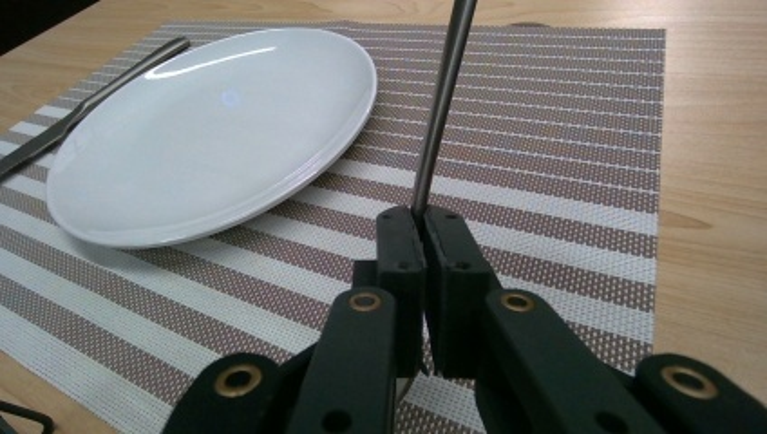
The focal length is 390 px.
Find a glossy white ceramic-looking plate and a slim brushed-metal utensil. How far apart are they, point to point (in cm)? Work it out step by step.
Glossy white ceramic-looking plate: pixel (221, 131), depth ≈ 24.8 cm
Slim brushed-metal utensil: pixel (56, 131), depth ≈ 28.9 cm
Gap in the image plane ≈ 14.0 cm
Depth gap = 28.9 - 24.8 = 4.1 cm
Distance = √(gap in the image plane² + depth gap²) = √(14.0² + 4.1²) = 14.6 cm
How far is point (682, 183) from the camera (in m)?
0.163
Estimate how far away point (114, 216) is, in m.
0.204
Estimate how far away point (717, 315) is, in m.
0.129
